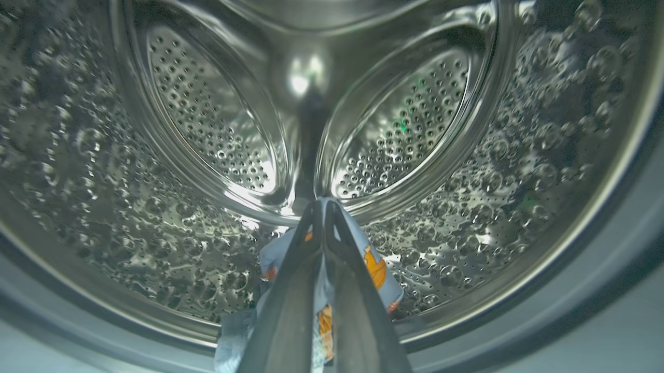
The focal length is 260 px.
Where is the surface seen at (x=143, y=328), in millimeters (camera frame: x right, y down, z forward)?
(-137, 105, 179)

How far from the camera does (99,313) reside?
0.170m

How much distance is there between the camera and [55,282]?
0.160 metres

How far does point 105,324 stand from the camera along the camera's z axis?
16.8cm

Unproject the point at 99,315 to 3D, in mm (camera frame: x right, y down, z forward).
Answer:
(-163, 92, 169)

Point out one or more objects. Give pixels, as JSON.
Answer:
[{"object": "drum", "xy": [208, 130]}]

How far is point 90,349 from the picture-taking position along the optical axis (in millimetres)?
155

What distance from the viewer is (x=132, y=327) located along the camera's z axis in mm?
177

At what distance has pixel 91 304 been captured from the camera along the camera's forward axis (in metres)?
0.169

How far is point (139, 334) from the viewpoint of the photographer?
176 millimetres

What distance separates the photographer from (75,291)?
0.166 metres
